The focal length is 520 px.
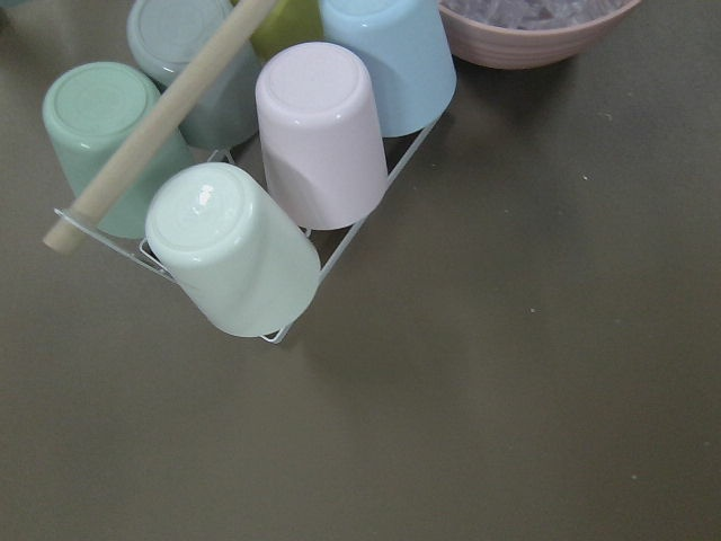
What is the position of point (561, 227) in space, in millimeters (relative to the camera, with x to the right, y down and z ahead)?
(149, -34, 389)

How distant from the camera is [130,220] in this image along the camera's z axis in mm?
298

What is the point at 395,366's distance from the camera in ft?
1.233

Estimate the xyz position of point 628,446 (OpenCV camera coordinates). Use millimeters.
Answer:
(179, 116, 351)

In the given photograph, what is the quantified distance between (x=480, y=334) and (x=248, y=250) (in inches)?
7.85

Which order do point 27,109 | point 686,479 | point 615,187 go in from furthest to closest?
1. point 27,109
2. point 615,187
3. point 686,479

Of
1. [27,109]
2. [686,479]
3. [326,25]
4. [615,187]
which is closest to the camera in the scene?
[326,25]

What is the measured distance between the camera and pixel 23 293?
16.21 inches

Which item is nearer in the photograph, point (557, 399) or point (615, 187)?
point (557, 399)

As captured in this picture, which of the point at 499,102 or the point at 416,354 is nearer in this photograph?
the point at 416,354

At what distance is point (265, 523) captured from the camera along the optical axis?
359mm

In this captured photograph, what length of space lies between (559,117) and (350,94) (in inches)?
8.98

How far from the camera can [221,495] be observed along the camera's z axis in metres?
0.365

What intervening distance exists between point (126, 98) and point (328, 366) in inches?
8.51

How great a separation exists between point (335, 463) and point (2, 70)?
444 millimetres

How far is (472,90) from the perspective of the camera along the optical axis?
0.421m

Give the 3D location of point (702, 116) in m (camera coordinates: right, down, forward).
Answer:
(0.261, -0.120, 0.399)

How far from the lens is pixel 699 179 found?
38.8cm

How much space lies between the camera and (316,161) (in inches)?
10.47

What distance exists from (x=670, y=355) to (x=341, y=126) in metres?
0.279

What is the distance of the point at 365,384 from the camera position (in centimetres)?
37.5

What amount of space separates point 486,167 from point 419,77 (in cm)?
13.2
